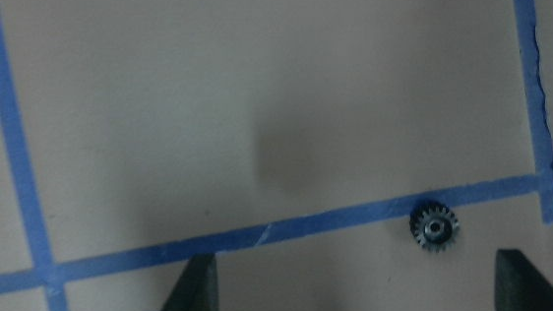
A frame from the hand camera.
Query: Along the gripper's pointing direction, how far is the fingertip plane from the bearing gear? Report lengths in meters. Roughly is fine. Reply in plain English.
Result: 0.06 metres along the approach axis.
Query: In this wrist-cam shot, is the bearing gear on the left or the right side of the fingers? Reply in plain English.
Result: Right, judging by the image.
